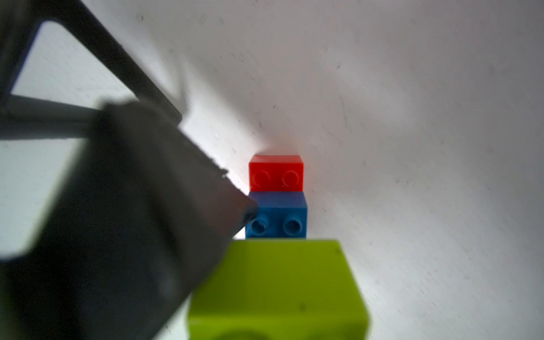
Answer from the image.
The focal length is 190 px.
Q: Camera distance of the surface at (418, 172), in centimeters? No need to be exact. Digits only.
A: 12
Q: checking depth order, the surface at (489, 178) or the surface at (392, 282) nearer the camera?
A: surface at (489, 178)
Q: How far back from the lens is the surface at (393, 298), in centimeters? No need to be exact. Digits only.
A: 15
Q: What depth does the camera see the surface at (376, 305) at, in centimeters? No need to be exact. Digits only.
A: 15
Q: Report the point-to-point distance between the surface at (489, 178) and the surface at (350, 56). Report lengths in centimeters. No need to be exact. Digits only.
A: 12
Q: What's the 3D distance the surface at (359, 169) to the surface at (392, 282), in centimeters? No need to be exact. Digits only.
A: 9
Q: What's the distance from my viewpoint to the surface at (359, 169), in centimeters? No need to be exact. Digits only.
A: 12
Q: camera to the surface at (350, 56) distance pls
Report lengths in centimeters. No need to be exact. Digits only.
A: 11
